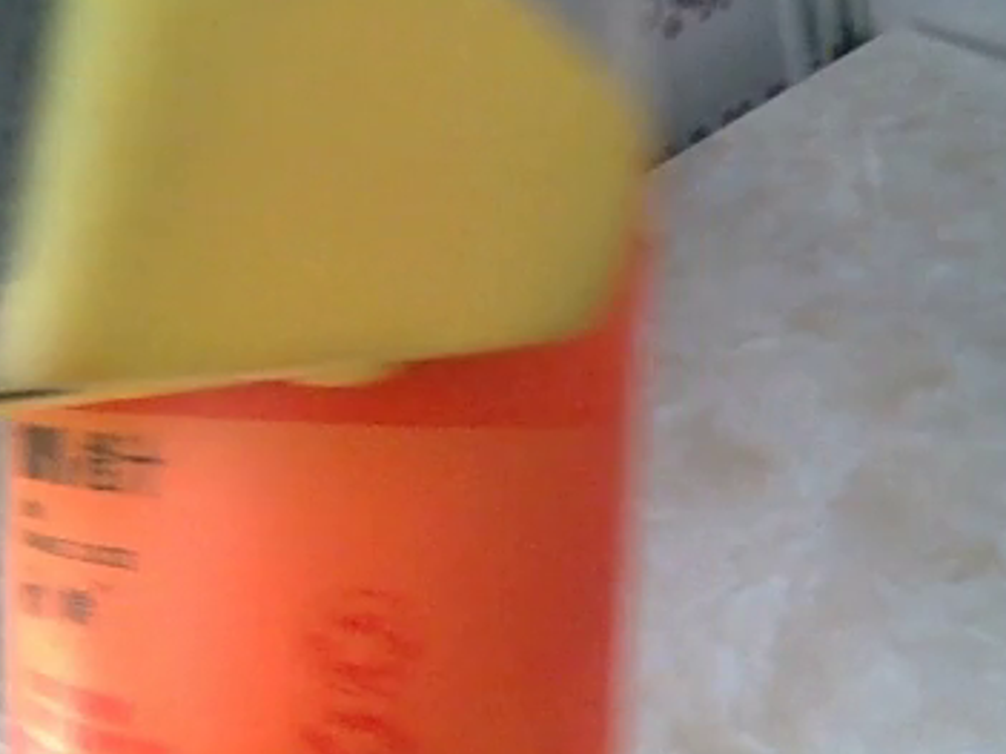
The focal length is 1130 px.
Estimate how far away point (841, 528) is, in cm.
43.1
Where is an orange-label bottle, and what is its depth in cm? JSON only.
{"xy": [316, 617], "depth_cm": 8.0}
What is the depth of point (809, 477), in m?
0.453
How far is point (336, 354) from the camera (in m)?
0.065
